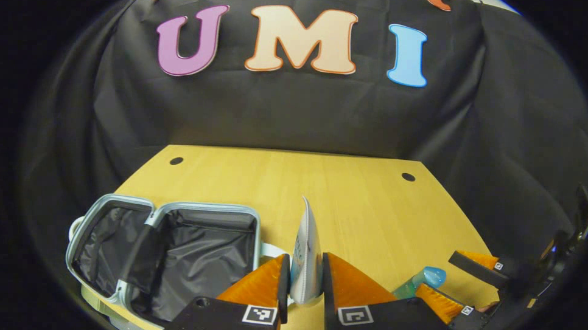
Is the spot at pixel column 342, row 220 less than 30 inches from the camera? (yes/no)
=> Yes
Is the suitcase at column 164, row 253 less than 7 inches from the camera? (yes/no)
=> No
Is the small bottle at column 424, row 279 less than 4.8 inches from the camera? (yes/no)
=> No
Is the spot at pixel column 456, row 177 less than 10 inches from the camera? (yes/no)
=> No
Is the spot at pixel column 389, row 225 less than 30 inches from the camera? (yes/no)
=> Yes
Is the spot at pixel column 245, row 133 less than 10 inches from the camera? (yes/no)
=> No
